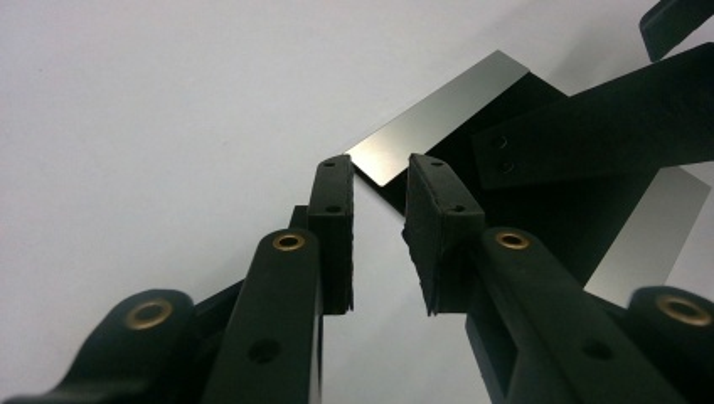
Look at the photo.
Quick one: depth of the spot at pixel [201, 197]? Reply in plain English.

It's 17 cm away.

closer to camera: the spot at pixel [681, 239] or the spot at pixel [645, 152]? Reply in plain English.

It's the spot at pixel [645, 152].

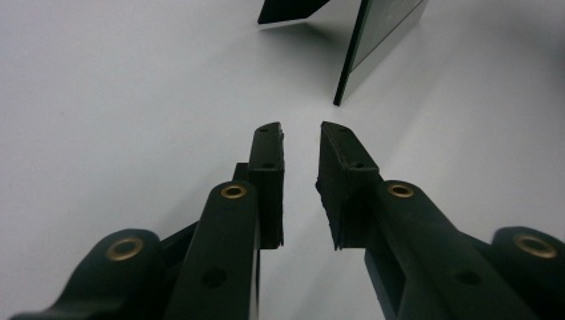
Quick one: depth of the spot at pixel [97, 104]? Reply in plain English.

It's 17 cm away.

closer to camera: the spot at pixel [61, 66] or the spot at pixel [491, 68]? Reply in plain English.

It's the spot at pixel [61, 66].

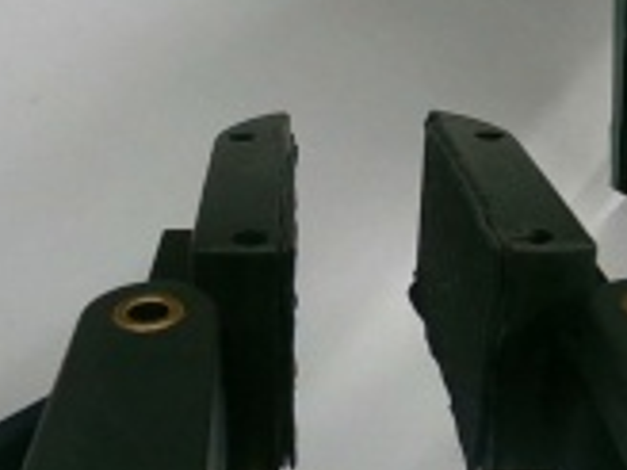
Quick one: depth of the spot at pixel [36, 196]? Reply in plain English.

It's 18 cm away.

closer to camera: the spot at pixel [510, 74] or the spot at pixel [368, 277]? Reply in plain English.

It's the spot at pixel [368, 277].

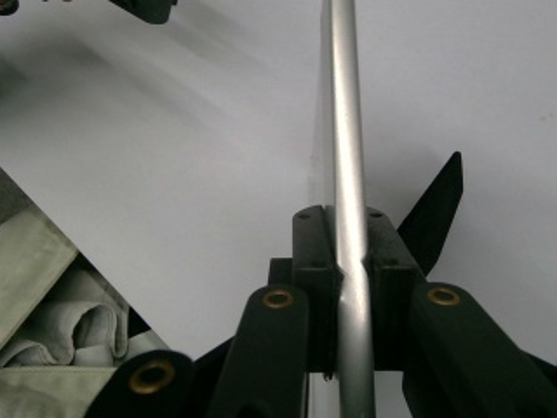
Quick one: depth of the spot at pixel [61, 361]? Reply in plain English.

It's 29 cm away.

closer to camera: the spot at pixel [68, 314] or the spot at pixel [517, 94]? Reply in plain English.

It's the spot at pixel [517, 94].

